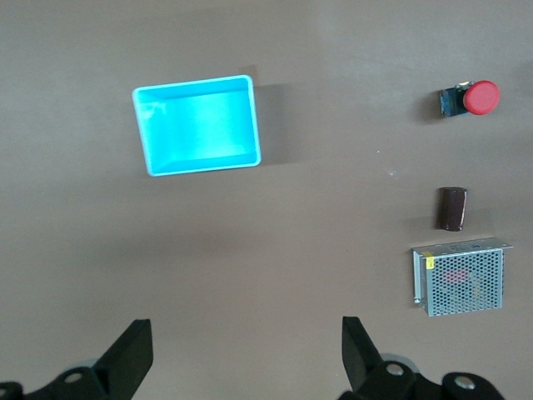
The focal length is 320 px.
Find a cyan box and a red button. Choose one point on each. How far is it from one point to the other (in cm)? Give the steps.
Cyan box: pixel (197, 126), depth ≈ 46.4 cm
Red button: pixel (480, 97), depth ≈ 37.5 cm
Offset in the image plane ≈ 35.0 cm
Depth offset = 46.4 - 37.5 = 8.9 cm
Total distance = √(offset in the image plane² + depth offset²) = √(35.0² + 8.9²) = 36.1 cm
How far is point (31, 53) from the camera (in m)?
0.446
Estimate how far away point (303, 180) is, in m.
0.479
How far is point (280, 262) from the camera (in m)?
0.513
